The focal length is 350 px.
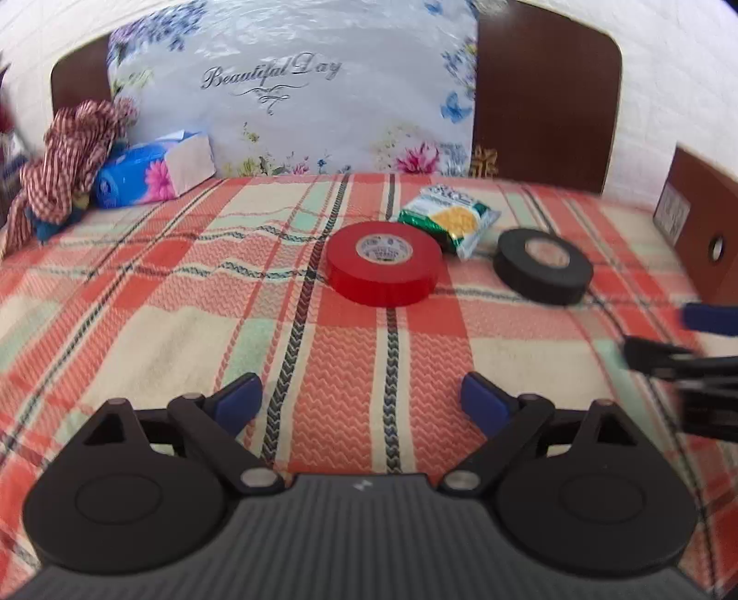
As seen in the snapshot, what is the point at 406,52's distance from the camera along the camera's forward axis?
31.1 cm

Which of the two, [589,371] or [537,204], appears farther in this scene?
[537,204]

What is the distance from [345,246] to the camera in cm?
21.8

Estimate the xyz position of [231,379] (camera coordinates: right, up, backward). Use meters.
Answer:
(-0.061, -0.039, -0.151)

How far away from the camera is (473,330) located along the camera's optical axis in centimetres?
18.2

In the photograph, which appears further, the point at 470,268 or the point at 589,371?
the point at 470,268

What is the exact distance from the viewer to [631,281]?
0.222 metres

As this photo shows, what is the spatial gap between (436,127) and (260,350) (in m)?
0.330

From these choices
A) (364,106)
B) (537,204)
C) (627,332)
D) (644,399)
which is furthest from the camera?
(364,106)

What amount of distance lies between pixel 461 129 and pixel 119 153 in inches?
17.05

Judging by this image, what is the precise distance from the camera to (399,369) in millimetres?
160

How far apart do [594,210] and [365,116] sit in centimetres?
28.6

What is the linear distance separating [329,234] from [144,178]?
24.1 cm

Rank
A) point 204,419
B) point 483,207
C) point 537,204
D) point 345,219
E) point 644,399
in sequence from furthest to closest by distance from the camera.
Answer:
1. point 537,204
2. point 345,219
3. point 483,207
4. point 644,399
5. point 204,419

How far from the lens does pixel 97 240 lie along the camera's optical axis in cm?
26.7

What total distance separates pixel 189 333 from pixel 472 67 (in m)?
0.386

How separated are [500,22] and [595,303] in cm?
32.8

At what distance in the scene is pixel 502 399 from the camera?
10.4cm

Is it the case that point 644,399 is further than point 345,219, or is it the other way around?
point 345,219

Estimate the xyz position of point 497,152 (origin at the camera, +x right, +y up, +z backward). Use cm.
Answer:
(17.0, 17.9, -37.3)

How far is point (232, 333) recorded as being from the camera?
0.176 meters

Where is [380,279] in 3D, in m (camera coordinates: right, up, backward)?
(0.011, 0.010, -0.191)

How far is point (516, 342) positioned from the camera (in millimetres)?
174
